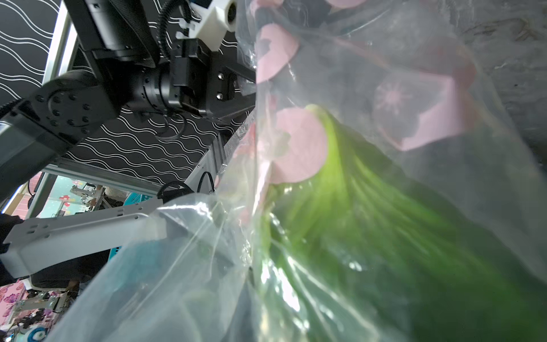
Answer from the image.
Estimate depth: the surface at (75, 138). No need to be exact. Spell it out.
twenty-three centimetres

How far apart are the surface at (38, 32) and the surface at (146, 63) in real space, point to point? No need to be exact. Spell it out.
thirty-four centimetres

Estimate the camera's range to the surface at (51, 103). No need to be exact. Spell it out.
twenty centimetres

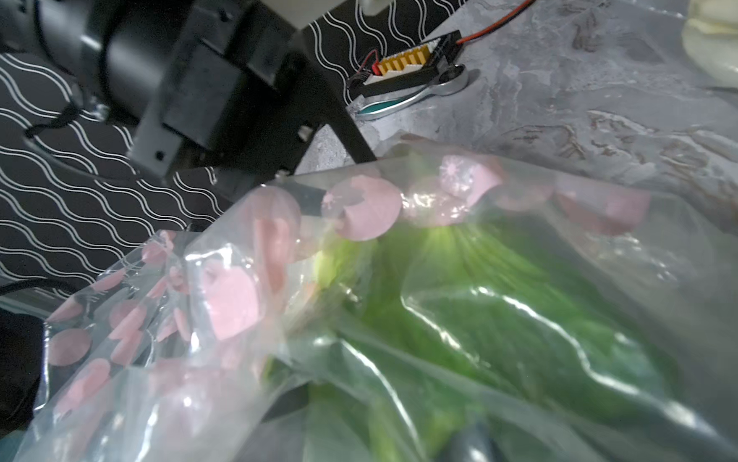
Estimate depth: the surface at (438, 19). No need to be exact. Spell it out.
forty-eight centimetres

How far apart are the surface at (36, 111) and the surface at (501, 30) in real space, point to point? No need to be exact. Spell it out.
sixty-three centimetres

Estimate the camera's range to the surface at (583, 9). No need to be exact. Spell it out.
twenty-six centimetres

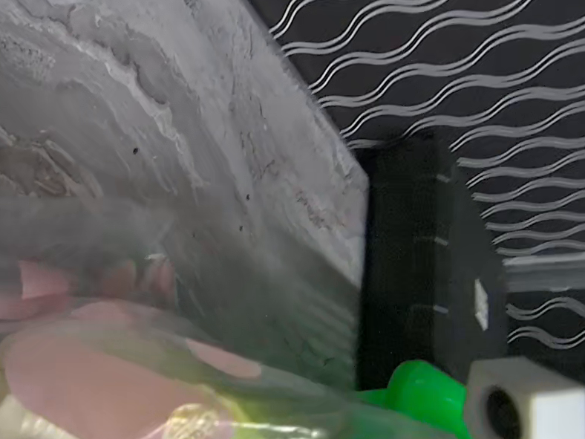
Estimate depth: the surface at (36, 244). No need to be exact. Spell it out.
twenty-one centimetres

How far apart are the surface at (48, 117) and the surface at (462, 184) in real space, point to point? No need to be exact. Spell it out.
fifty-two centimetres

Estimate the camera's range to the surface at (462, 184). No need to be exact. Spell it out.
sixty-six centimetres

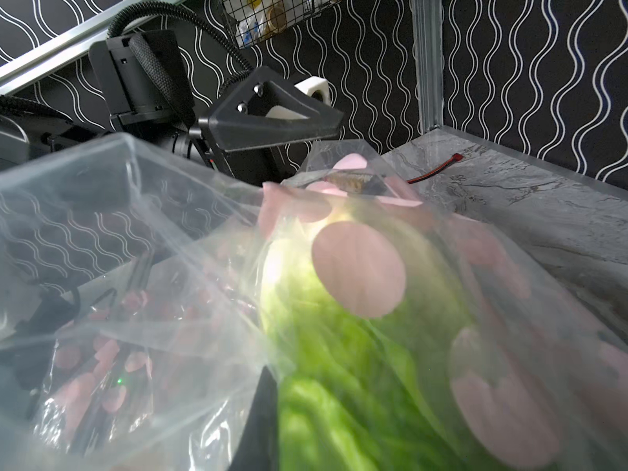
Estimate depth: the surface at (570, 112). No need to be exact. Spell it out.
forty-one centimetres

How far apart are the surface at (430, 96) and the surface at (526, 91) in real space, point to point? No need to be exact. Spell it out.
twenty centimetres

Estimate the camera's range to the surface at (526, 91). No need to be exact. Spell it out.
forty-five centimetres

